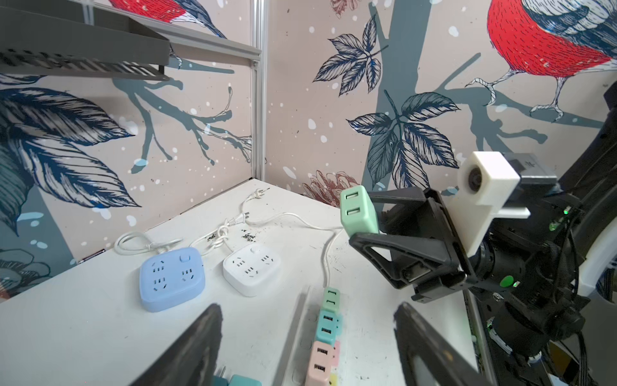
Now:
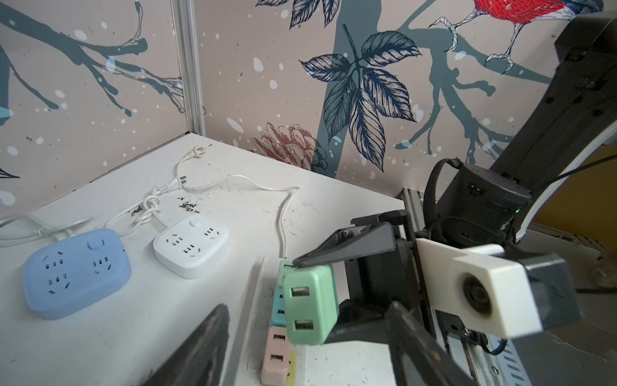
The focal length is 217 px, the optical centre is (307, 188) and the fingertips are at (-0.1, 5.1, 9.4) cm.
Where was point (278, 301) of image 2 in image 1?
[322, 321]
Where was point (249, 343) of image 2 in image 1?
[294, 358]
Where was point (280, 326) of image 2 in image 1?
[324, 342]
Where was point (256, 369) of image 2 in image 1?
[301, 381]
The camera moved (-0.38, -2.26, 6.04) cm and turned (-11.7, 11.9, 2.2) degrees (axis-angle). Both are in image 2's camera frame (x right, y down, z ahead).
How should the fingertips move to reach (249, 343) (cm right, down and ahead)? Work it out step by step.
Match in image 1: (294, 358)
Lens distortion: small
With the camera's turn undone = (294, 358) rotated by (11.7, -11.9, -2.2) degrees = (257, 300)
Disparity in y = 300 − 343 = -43 px
Pixels from centre = 300 − 188 = 112 px
Depth = (focal length × move down − pixels from centre × move ahead) ÷ disparity = (217 × (-2.26) − 112 × 6.04) ÷ (-43) = (-490.42 − 676.48) ÷ (-43) = -1166.9 ÷ (-43) = 27.1 cm
Right of the camera ≈ -7.3 cm
Down from the camera ≈ 18.1 cm
From the fingertips = (right, down, depth) − fingertips = (-7.3, 18.1, 27.1) − (-0.1, 5.1, 9.4) = (-7.2, 13.0, 17.7) cm
Is that point where the fingertips would close? no
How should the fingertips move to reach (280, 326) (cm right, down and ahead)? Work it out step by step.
Match in image 1: (324, 342)
Lens distortion: small
With the camera's turn undone = (324, 342) rotated by (11.7, -11.9, -2.2) degrees = (284, 283)
Disparity in y = 283 − 326 = -43 px
Pixels from centre = 283 − 188 = 95 px
Depth = (focal length × move down − pixels from centre × move ahead) ÷ disparity = (217 × (-2.26) − 95 × 6.04) ÷ (-43) = (-490.42 − 573.8) ÷ (-43) = -1064.22 ÷ (-43) = 24.7 cm
Right of the camera ≈ -3.1 cm
Down from the camera ≈ 14.7 cm
From the fingertips = (right, down, depth) − fingertips = (-3.1, 14.7, 24.7) − (-0.1, 5.1, 9.4) = (-3.0, 9.6, 15.3) cm
Is that point where the fingertips would close? no
